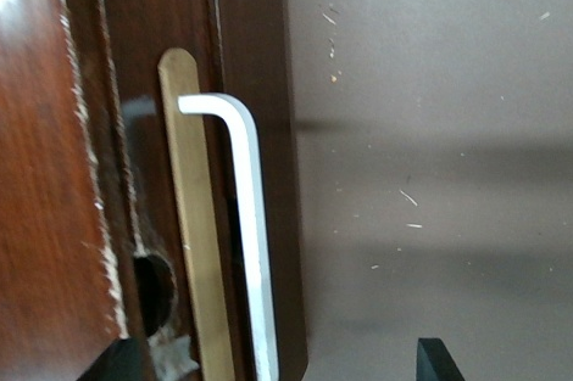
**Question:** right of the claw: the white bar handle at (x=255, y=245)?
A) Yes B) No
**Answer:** B

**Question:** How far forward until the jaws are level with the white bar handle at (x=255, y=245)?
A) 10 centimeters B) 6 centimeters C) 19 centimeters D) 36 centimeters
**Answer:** B

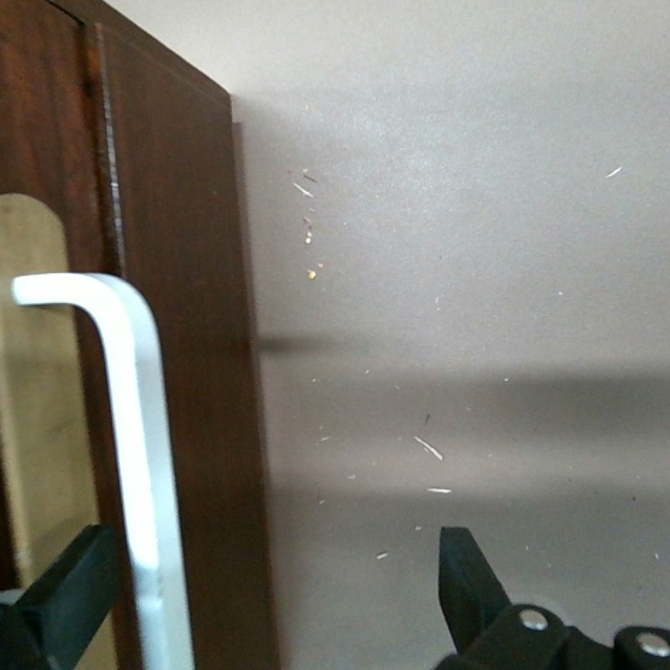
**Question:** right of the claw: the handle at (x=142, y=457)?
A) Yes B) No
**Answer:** B

